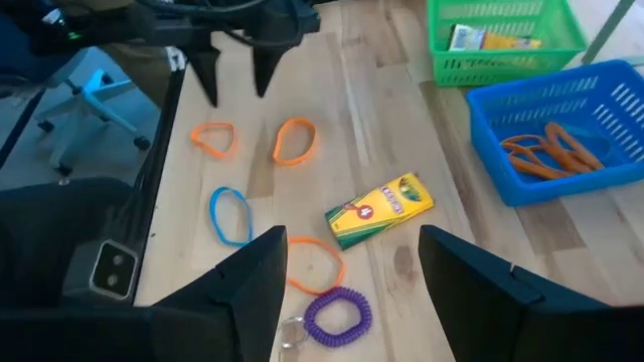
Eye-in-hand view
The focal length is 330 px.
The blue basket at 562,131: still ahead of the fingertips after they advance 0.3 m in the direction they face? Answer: no
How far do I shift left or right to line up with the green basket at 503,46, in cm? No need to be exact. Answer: 19 right
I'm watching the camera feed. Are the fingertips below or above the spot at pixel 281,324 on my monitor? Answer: above
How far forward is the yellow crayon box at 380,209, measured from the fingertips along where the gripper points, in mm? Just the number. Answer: 178
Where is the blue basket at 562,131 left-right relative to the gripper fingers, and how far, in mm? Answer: 226 right
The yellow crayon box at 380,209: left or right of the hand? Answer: right
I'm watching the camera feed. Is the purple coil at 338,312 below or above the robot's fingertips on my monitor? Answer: below
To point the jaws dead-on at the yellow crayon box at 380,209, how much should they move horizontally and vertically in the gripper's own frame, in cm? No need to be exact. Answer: 4 right; 8 down
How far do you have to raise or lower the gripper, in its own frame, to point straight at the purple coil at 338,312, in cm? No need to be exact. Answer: 14 down
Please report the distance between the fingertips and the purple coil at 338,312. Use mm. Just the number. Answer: 186
